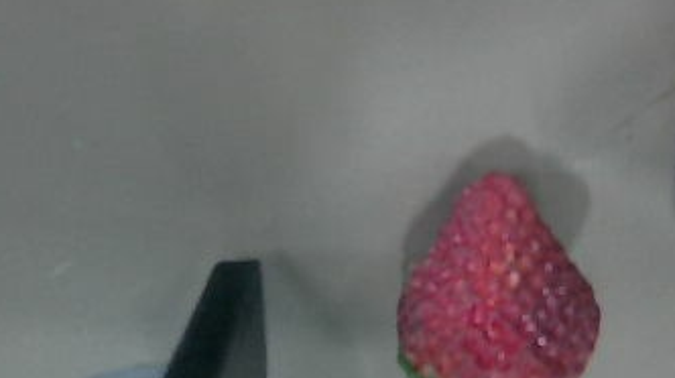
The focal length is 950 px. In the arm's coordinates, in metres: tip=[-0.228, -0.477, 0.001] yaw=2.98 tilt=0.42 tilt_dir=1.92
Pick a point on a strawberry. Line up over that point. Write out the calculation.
Strawberry: pixel (499, 316)
Going straight down, the gripper lands at: (480, 298)
Error right in the image ≈ -0.001 m
Error up in the image ≈ 0.014 m
Image right, in the arm's axes = (cos(yaw), sin(yaw)) = (cos(2.98), sin(2.98)) = (-0.987, 0.161)
Image up, in the arm's axes = (-sin(yaw), cos(yaw)) = (-0.161, -0.987)
Move = error right × image right + error up × image up = -0.001 × (-0.987, 0.161) + 0.014 × (-0.161, -0.987) = (-0.001, -0.014) m
New position = tip + move = (-0.228, -0.477) + (-0.001, -0.014) = (-0.229, -0.491) m
Length of the move = √((-0.001)² + (-0.014)²) = 0.014 m
Lined up before the move (within 0.02 m)? 0.014 < 0.02, so yes
